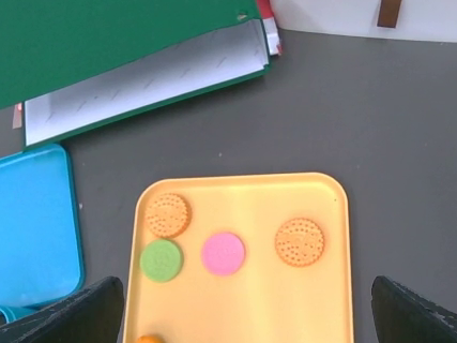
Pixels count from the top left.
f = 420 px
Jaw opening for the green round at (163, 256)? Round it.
2 in

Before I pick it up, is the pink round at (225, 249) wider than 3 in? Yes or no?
no

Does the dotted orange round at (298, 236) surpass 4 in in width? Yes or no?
no

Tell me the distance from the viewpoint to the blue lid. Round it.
19 in

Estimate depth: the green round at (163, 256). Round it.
17 in

